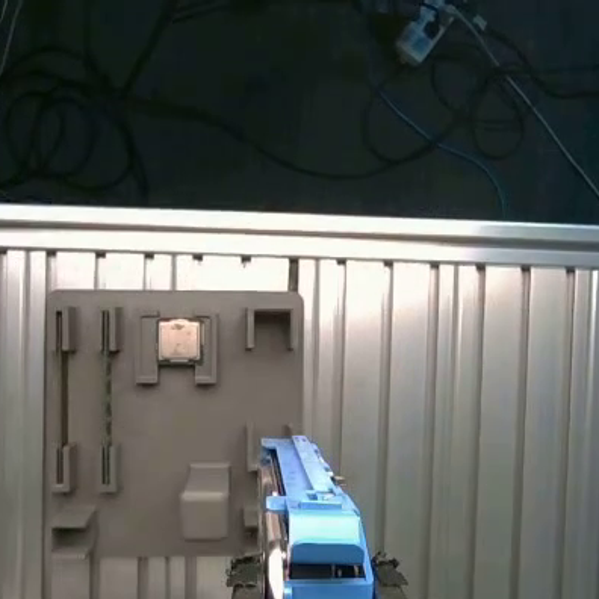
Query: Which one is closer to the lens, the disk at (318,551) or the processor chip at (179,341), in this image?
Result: The disk is nearer.
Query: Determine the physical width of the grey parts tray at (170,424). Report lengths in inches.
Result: I'd put it at 8.1in.
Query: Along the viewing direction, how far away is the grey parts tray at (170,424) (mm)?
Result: Close to 490mm.
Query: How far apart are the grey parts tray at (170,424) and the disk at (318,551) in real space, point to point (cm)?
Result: ~36.6cm
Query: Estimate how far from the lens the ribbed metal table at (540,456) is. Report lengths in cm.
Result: 51.5cm from the camera.
